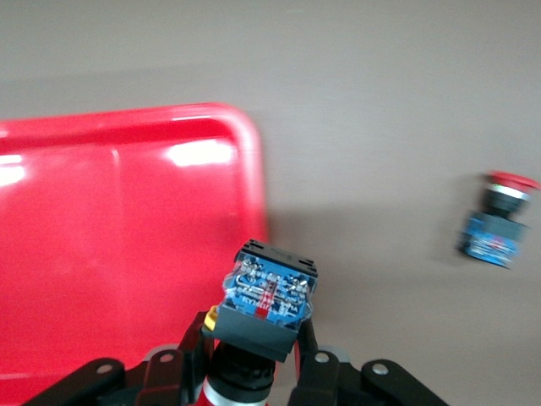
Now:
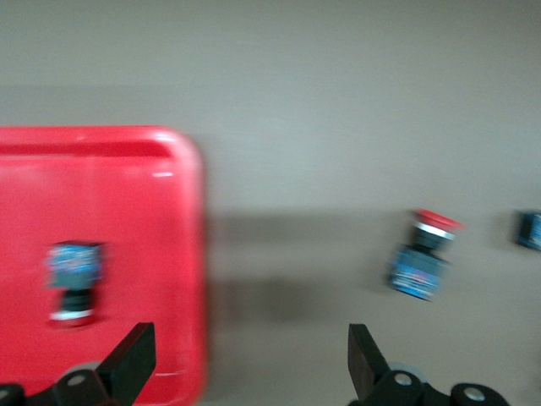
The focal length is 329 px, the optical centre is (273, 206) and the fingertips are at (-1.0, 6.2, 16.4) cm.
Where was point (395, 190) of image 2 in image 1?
[463, 154]
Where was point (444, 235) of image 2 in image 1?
[521, 196]
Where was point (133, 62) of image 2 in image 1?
[178, 41]
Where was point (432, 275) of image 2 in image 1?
[510, 240]
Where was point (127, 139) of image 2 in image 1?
[176, 119]
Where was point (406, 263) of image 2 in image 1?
[482, 229]
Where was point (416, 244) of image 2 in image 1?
[492, 208]
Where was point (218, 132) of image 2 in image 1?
[275, 106]
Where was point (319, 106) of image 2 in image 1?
[378, 71]
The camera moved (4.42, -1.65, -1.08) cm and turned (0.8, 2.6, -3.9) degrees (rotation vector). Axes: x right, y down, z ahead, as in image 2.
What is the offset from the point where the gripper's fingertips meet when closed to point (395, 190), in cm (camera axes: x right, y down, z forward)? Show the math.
Match in image 1: (463, 154)
Lens distortion: small
With the camera's turn undone = (463, 154) rotated by (-0.8, -2.6, 3.9) degrees = (446, 172)
Shift in x = 446 - 395 = 51 px
Pixels from centre = 446 - 273 = 173 px
Depth = (focal length * move right - pixels from centre * move ahead) / shift = (329 * 4.42 - 173 * (-1.08)) / 51 = (1454.18 - (-186.84)) / 51 = 1641.02 / 51 = 32.2 cm
Right of the camera = (x - centre x) * depth / focal length = (395 - 273) * 32.2 / 329 = 11.9 cm
Down from the camera = (y - centre y) * depth / focal length = (190 - 206) * 32.2 / 329 = -1.6 cm
From the fingertips = (right, down, depth) - fingertips = (11.9, -1.6, 32.2) - (-1.0, 6.2, 16.4) = (12.9, -7.8, 15.8) cm
Between the fingers? no
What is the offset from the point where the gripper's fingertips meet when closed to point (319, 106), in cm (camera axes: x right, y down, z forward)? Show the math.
Match in image 1: (378, 71)
Lens distortion: small
With the camera's turn undone = (378, 71) rotated by (-0.8, -2.6, 3.9) degrees = (370, 85)
Shift in x = 370 - 319 = 51 px
Pixels from centre = 370 - 273 = 97 px
Depth = (focal length * move right - pixels from centre * move ahead) / shift = (329 * 4.42 - 97 * (-1.08)) / 51 = (1454.18 - (-104.76)) / 51 = 1558.94 / 51 = 30.6 cm
Right of the camera: about 4.4 cm
Down from the camera: about -9.4 cm
From the fingertips = (right, down, depth) - fingertips = (4.4, -9.4, 30.6) - (-1.0, 6.2, 16.4) = (5.4, -15.6, 14.2) cm
Between the fingers? no
